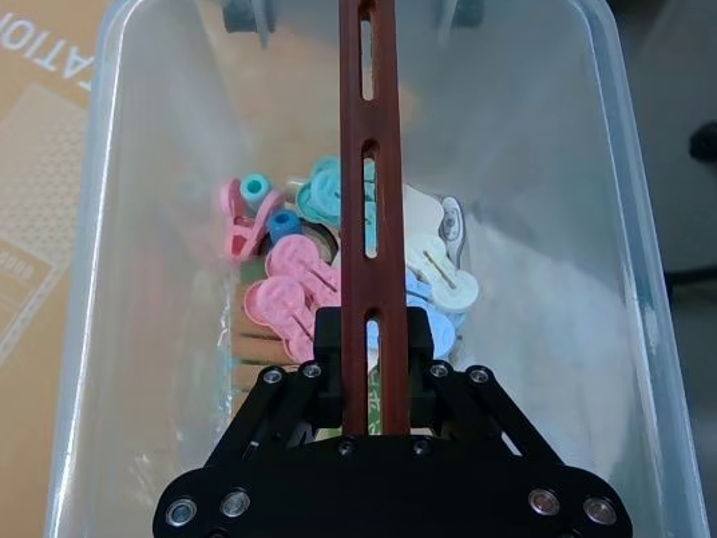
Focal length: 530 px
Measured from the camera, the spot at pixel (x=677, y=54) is one hundred twenty-three centimetres away.
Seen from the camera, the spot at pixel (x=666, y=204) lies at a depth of one hundred sixteen centimetres.
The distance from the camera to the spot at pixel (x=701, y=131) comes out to one hundred seventeen centimetres.
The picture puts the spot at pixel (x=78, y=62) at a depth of fifty-five centimetres.
